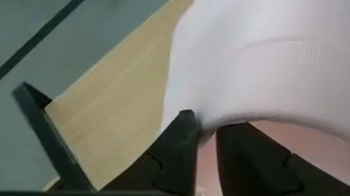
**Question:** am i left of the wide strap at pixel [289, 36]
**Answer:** Yep.

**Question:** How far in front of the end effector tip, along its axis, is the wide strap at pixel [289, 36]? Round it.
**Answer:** The wide strap at pixel [289, 36] is 1cm ahead.

